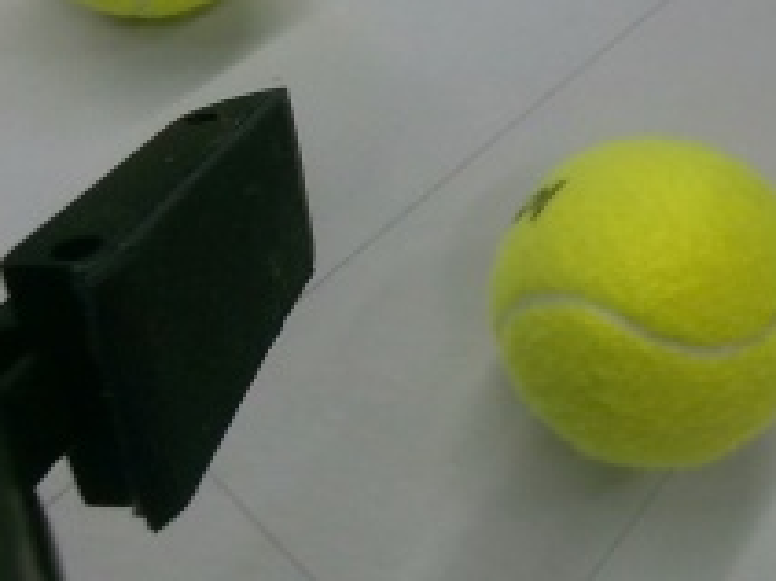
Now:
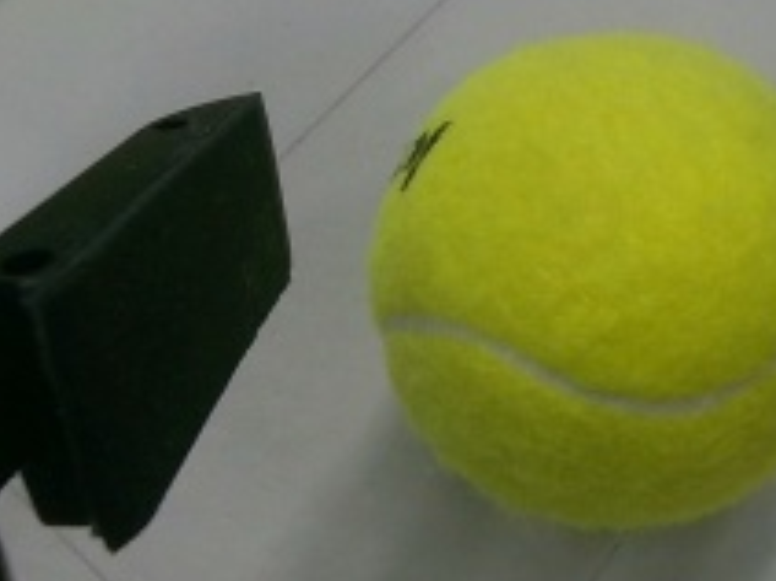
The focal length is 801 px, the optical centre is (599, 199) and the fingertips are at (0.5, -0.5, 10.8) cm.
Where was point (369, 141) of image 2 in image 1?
[459, 217]
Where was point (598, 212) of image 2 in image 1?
[666, 229]
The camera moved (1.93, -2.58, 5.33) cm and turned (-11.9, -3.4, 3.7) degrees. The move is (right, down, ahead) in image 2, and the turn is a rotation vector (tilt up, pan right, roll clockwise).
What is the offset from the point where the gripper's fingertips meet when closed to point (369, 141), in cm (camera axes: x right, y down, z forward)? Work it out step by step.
Match in image 1: (459, 217)
Lens distortion: small
Corrected for the turn = (459, 217) rotated by (11.9, 3.4, -3.7) degrees = (502, 57)
Shift in x = 502 - 369 = 133 px
Pixels from centre = 502 - 599 = -97 px
Depth = (focal length · move right - pixels from centre · move ahead) / shift = (801 · 1.93 - (-97) · 5.33) / 133 = (1545.93 - (-517.01)) / 133 = 2062.94 / 133 = 15.5 cm
Right of the camera = (x - centre x) · depth / focal length = (369 - 599) · 15.5 / 801 = -4.5 cm
Down from the camera = (y - centre y) · depth / focal length = (141 - 199) · 15.5 / 801 = -1.1 cm
From the fingertips = (right, down, depth) - fingertips = (-4.5, -1.1, 15.5) - (0.5, -0.5, 10.8) = (-5.0, -0.6, 4.7) cm
Is that point where the fingertips would close? no
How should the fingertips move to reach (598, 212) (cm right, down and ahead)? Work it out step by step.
Match in image 1: (666, 229)
Lens distortion: small
Corrected for the turn = (666, 229) rotated by (11.9, 3.4, -3.7) degrees = (712, 55)
Shift in y = 55 - 212 = -157 px
Pixels from centre = 55 - 199 = -144 px
Depth = (focal length · move down - pixels from centre · move ahead) / shift = (801 · (-2.58) - (-144) · 5.33) / (-157) = (-2066.58 - (-767.52)) / (-157) = -1299.06 / (-157) = 8.3 cm
Right of the camera = (x - centre x) · depth / focal length = (598 - 599) · 8.3 / 801 = 0.0 cm
Down from the camera = (y - centre y) · depth / focal length = (212 - 199) · 8.3 / 801 = 0.1 cm
From the fingertips = (right, down, depth) - fingertips = (0.0, 0.1, 8.3) - (0.5, -0.5, 10.8) = (-0.5, 0.6, -2.5) cm
Is that point where the fingertips would close? maybe
